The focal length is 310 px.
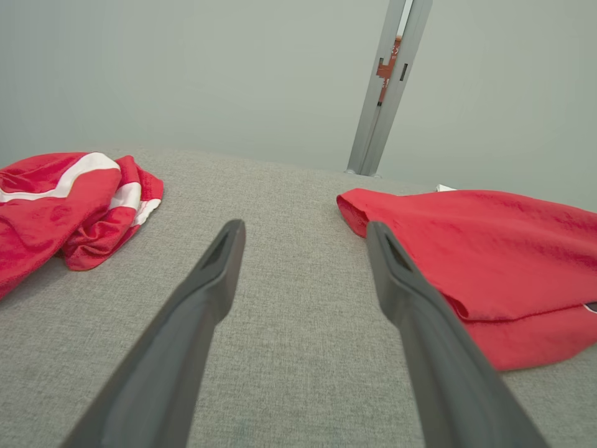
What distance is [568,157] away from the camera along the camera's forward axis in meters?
0.748

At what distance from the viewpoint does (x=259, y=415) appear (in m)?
0.165

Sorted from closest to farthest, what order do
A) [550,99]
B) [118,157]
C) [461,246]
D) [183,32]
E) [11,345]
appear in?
[11,345] → [461,246] → [118,157] → [183,32] → [550,99]

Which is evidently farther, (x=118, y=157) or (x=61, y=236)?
(x=118, y=157)

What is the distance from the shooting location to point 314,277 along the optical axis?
0.248 metres

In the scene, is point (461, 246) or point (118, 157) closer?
point (461, 246)

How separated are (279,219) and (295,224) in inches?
0.69

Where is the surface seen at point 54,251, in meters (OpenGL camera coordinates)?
(-0.167, -0.019, -0.200)

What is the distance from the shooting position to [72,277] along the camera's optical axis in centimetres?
21.4

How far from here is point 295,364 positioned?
18.9 centimetres

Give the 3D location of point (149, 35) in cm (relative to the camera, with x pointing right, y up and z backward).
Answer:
(-30.7, 38.8, -59.4)

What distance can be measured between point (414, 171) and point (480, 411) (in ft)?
2.558

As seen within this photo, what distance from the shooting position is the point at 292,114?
68.7 cm

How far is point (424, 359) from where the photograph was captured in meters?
0.066

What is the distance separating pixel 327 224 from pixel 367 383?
157 millimetres

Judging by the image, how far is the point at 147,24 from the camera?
583 mm

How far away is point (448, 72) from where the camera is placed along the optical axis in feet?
2.083

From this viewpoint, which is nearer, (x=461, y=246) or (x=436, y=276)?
(x=436, y=276)

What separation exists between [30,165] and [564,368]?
49.7 centimetres

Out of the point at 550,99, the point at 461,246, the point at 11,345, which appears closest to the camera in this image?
the point at 11,345

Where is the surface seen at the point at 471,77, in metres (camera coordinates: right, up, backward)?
(0.374, 0.316, -0.639)

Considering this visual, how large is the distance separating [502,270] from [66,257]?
343mm

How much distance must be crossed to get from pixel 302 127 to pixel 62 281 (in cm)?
59.1
